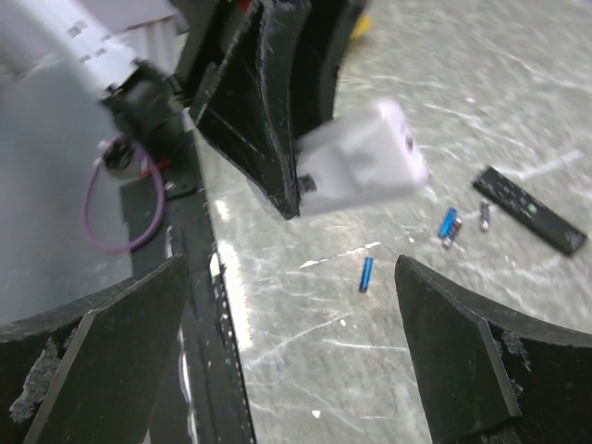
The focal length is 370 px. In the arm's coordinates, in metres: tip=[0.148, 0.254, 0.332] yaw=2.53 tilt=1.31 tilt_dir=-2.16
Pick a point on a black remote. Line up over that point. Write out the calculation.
Black remote: pixel (492, 184)
Where the gripper would land: (322, 346)
Error right in the image ~ 0.236 m
Error up in the image ~ 0.206 m
Image right, in the arm's axes = (cos(yaw), sin(yaw)) = (cos(2.53), sin(2.53)) = (-0.819, 0.574)
Image up, in the arm's axes = (-sin(yaw), cos(yaw)) = (-0.574, -0.819)
Move = error right * image right + error up * image up = 0.236 * (-0.819, 0.574) + 0.206 * (-0.574, -0.819) = (-0.312, -0.033) m
New position = tip + move = (0.148, 0.254) + (-0.312, -0.033) = (-0.164, 0.221) m
Distance to move = sqrt((-0.312)**2 + (-0.033)**2) = 0.314 m
Lined up before moving (within 0.02 m)? 0.314 >= 0.02, so no
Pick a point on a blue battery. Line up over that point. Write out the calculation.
Blue battery: pixel (450, 215)
Where the gripper would land: (322, 346)
Error right in the image ~ 0.176 m
Error up in the image ~ 0.166 m
Image right, in the arm's axes = (cos(yaw), sin(yaw)) = (cos(2.53), sin(2.53)) = (-0.819, 0.574)
Image up, in the arm's axes = (-sin(yaw), cos(yaw)) = (-0.574, -0.819)
Move = error right * image right + error up * image up = 0.176 * (-0.819, 0.574) + 0.166 * (-0.574, -0.819) = (-0.239, -0.035) m
New position = tip + move = (0.148, 0.254) + (-0.239, -0.035) = (-0.091, 0.219) m
Distance to move = sqrt((-0.239)**2 + (-0.035)**2) = 0.242 m
Lined up before moving (within 0.02 m)? 0.242 >= 0.02, so no
